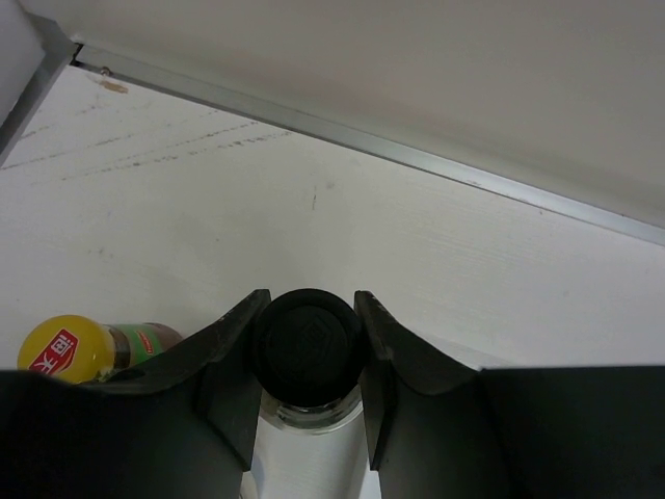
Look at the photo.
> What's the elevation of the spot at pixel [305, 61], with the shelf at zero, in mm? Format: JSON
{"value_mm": 61}
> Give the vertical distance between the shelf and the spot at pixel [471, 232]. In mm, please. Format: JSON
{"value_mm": 0}
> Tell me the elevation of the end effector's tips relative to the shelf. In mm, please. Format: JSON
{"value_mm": 211}
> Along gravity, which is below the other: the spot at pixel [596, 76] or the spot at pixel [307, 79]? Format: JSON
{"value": "spot at pixel [307, 79]"}
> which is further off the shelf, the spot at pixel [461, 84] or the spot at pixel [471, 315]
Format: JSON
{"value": "spot at pixel [461, 84]"}
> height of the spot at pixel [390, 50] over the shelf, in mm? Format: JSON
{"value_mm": 101}
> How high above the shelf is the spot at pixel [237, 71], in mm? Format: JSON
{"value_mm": 19}
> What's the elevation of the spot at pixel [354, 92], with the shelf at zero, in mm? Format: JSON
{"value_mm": 40}
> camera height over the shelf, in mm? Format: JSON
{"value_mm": 358}
